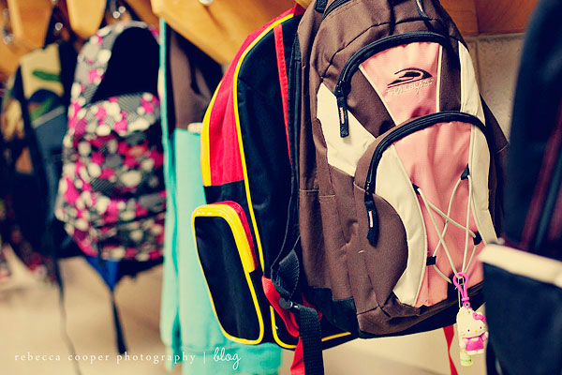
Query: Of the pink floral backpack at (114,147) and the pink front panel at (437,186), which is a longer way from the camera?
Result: pink floral backpack
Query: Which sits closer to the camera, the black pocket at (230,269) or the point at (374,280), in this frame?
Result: point at (374,280)
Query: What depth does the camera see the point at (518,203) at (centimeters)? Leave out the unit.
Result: 61.9
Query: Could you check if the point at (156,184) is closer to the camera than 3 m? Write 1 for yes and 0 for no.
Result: 1
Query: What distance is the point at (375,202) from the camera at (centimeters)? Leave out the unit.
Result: 82.0
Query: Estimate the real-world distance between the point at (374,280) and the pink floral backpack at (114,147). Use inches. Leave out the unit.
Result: 21.1
